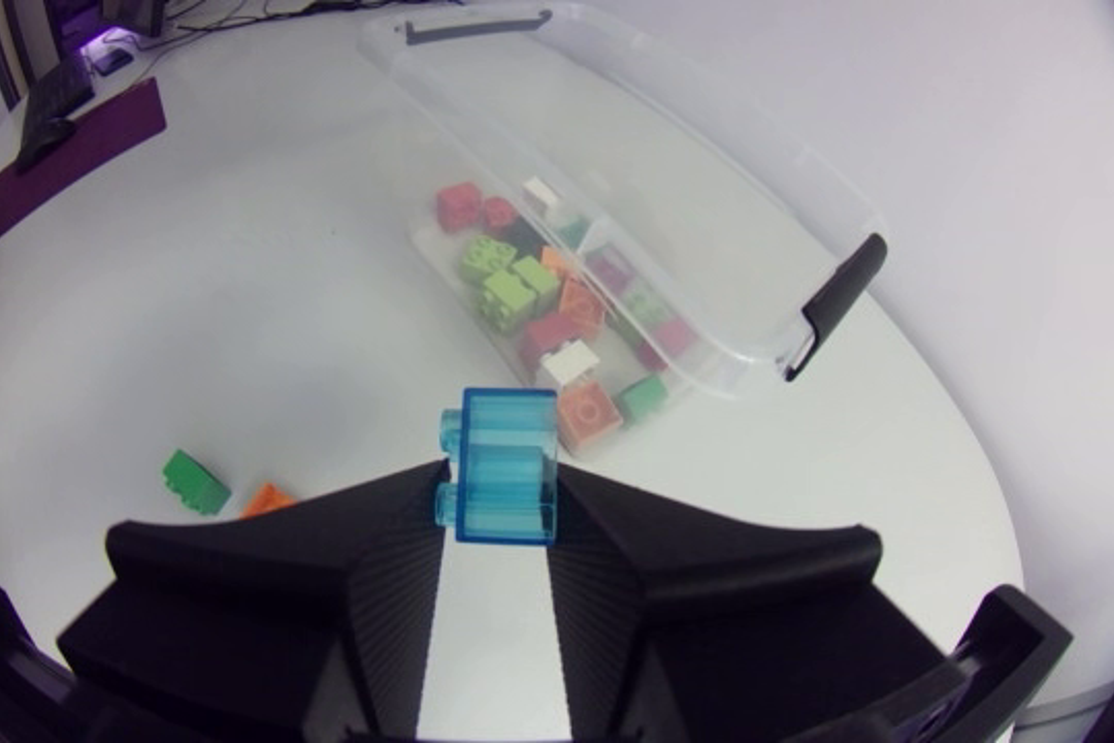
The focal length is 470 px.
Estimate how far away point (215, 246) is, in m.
0.342
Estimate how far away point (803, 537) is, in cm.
4.3
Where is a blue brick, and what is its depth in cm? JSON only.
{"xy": [502, 467], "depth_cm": 9.3}
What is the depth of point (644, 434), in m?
0.300
